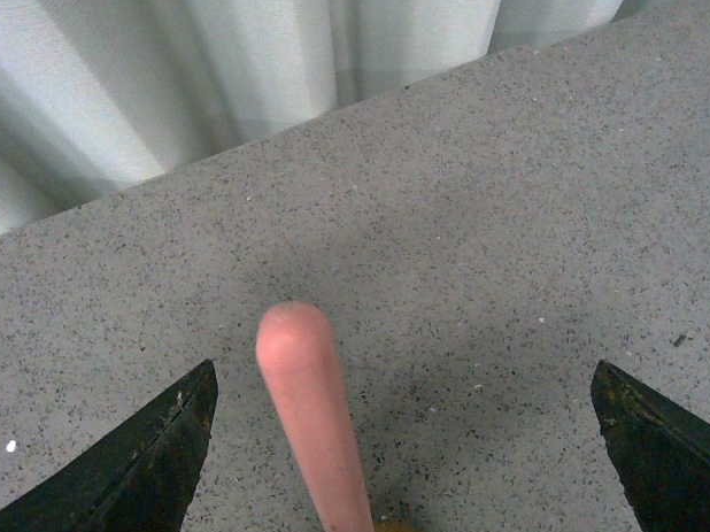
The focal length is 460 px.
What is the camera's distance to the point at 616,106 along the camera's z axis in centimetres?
32.4

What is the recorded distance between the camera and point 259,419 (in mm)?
244

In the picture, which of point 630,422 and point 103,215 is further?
point 103,215

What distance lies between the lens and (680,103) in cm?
32.3

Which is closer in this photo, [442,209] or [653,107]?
[442,209]

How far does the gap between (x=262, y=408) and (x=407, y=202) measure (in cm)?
15.2

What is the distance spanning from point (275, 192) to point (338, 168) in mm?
45

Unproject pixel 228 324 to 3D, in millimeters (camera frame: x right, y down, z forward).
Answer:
(-74, 34, 266)

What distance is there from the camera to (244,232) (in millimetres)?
289

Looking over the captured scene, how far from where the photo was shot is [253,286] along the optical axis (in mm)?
275

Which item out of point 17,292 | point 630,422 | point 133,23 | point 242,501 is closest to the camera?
point 630,422

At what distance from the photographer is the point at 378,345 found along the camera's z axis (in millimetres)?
258

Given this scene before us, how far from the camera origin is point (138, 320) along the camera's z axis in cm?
26.8

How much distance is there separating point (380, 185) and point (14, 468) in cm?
26.0

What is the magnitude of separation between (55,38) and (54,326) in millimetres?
157

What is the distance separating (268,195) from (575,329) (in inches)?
8.04

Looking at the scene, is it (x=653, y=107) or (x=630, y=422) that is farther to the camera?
(x=653, y=107)

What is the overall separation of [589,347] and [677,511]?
0.195 metres

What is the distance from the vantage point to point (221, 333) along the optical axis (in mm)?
264

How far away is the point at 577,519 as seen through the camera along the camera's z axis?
0.221 meters

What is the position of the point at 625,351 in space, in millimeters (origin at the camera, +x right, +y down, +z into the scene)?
(152, 48, 253)

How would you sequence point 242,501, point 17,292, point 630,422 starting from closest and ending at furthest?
point 630,422 → point 242,501 → point 17,292

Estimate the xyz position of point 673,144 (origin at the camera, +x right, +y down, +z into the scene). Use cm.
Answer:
(21.8, -8.4, 31.0)
